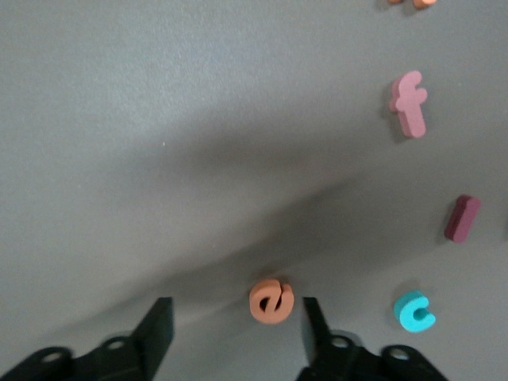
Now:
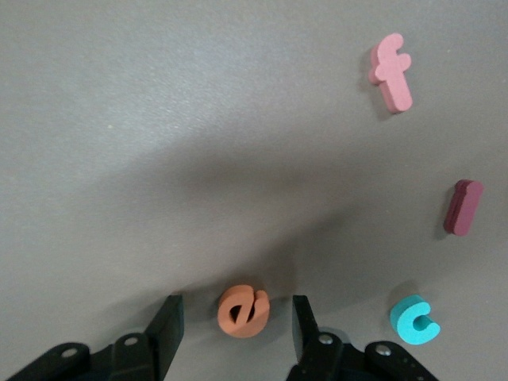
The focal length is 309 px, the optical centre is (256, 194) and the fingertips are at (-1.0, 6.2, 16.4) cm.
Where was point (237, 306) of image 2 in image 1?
[266, 297]
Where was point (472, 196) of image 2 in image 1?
[471, 210]
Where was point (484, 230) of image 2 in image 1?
[479, 238]
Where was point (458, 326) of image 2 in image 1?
[451, 317]
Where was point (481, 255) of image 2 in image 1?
[474, 258]
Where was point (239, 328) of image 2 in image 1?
[267, 315]
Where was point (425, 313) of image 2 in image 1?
[423, 306]
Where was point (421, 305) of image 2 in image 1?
[420, 299]
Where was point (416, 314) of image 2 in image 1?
[416, 307]
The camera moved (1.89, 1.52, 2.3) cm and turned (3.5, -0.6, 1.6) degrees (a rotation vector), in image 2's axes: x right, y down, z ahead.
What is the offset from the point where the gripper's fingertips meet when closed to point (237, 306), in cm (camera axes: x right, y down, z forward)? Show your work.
In image 1: (266, 297)
Lens distortion: small
Without the rotation = (266, 297) rotated by (-3.5, 0.6, -1.6) degrees = (273, 318)
Parallax in x = 273 - 237 = 36 px
Pixels from centre = 273 - 256 = 17 px
Depth = (focal length · move right - pixels from centre · move ahead) / parallax = (309 · 1.89 - 17 · 2.3) / 36 = (584.01 - 39.1) / 36 = 544.91 / 36 = 15.1 cm
Right of the camera = (x - centre x) · depth / focal length = (237 - 256) · 15.1 / 309 = -0.9 cm
Down from the camera = (y - centre y) · depth / focal length = (306 - 194) · 15.1 / 309 = 5.5 cm
From the fingertips = (right, down, depth) - fingertips = (-0.9, 5.5, 15.1) - (-1.0, 6.2, 16.4) = (0.1, -0.7, -1.3) cm
Between the fingers? yes
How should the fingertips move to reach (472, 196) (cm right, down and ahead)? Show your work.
In image 1: (471, 210)
Lens distortion: small
Without the rotation = (471, 210) rotated by (-3.5, 0.6, -1.6) degrees = (477, 223)
Parallax in y = 223 - 196 = 27 px
Pixels from centre = 223 - 194 = 29 px
Depth = (focal length · move down - pixels from centre · move ahead) / parallax = (309 · 1.52 - 29 · 2.3) / 27 = (469.68 - 66.7) / 27 = 402.98 / 27 = 14.9 cm
Right of the camera ≈ 10.6 cm
Down from the camera ≈ 0.1 cm
From the fingertips = (right, down, depth) - fingertips = (10.6, 0.1, 14.9) - (-1.0, 6.2, 16.4) = (11.6, -6.1, -1.5) cm
Between the fingers? no
